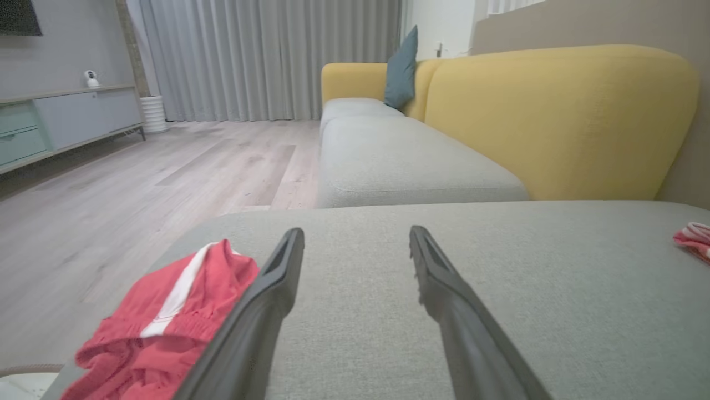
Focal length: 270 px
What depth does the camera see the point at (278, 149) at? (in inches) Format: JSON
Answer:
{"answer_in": 90.5}
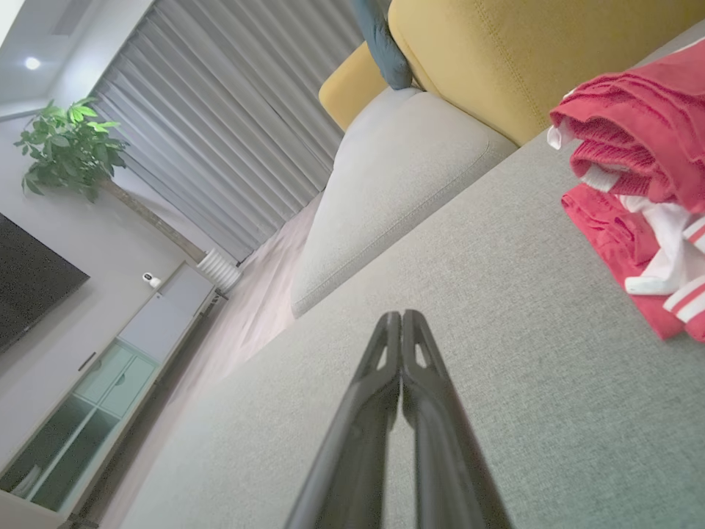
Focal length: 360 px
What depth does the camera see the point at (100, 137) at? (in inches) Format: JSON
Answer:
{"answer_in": 128.2}
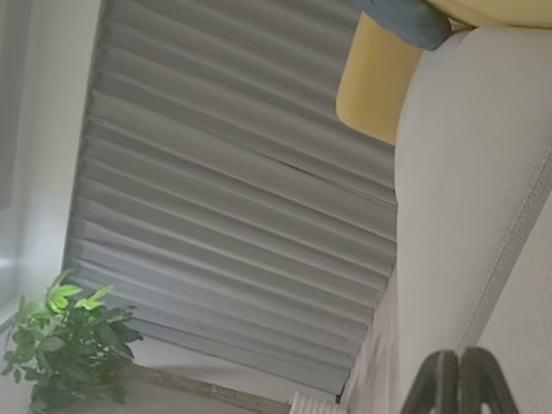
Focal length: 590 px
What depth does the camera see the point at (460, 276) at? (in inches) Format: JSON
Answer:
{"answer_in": 27.2}
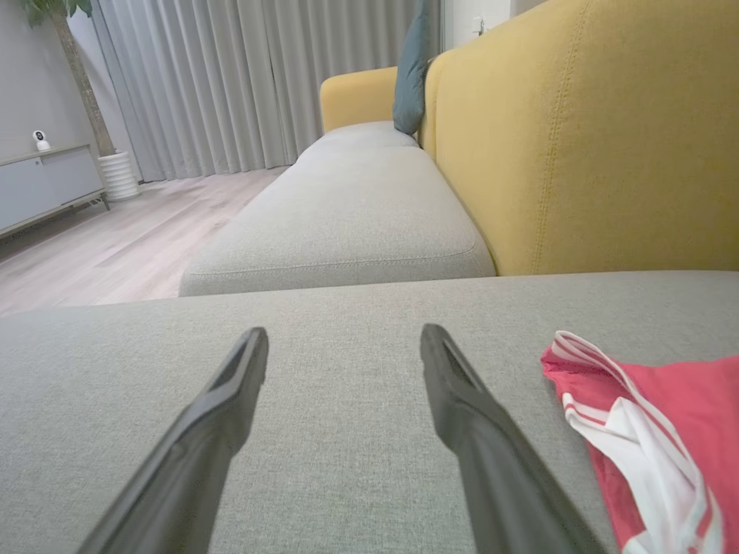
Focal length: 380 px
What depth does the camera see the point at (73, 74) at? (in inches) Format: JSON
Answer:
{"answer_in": 111.7}
